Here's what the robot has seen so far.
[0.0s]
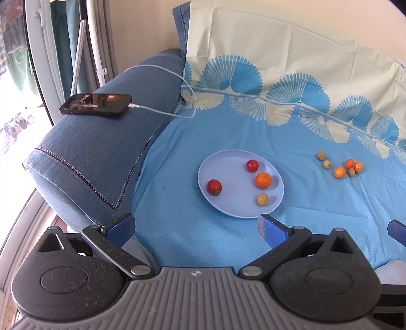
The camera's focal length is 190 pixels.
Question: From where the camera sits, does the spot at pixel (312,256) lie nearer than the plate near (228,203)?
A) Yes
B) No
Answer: A

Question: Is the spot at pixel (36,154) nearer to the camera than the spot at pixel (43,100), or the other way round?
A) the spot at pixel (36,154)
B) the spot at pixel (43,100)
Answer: A

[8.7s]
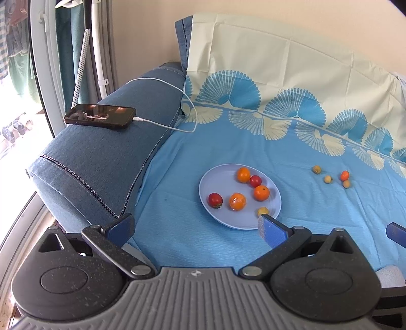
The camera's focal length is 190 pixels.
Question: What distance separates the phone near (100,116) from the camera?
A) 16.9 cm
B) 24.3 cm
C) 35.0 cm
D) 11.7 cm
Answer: C

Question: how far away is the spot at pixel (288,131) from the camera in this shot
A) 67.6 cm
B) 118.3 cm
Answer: A

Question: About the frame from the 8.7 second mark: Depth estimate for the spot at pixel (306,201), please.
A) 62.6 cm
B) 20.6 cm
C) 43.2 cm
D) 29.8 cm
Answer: C

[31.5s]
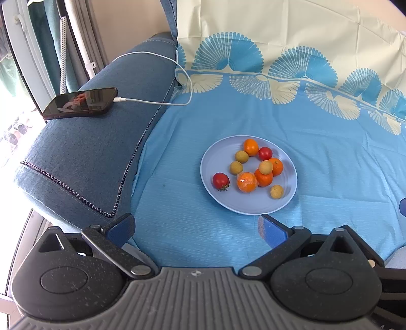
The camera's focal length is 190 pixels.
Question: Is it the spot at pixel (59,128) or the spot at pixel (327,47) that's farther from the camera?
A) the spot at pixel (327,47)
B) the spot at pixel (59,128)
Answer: A

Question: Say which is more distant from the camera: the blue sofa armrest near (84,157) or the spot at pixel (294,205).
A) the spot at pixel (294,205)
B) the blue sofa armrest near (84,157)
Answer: A

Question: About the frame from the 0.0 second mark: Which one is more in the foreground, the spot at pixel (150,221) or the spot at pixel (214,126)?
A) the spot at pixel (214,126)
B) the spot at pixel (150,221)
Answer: B

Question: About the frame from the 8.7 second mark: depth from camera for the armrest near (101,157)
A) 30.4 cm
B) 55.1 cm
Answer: A

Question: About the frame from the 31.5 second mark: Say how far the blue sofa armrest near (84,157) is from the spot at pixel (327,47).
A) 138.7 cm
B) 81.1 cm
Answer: B

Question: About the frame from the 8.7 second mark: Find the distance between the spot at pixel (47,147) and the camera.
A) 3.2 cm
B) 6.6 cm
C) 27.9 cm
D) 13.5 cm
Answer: C

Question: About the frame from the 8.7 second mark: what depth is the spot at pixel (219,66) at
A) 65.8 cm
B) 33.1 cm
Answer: A

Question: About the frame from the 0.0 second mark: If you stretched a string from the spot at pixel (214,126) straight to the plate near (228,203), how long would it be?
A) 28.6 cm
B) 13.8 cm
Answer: A

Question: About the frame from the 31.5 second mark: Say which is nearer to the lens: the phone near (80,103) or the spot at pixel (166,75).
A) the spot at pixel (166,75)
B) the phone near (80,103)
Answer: B

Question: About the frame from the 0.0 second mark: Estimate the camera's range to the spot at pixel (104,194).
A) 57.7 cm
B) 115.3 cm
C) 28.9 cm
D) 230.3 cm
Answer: C

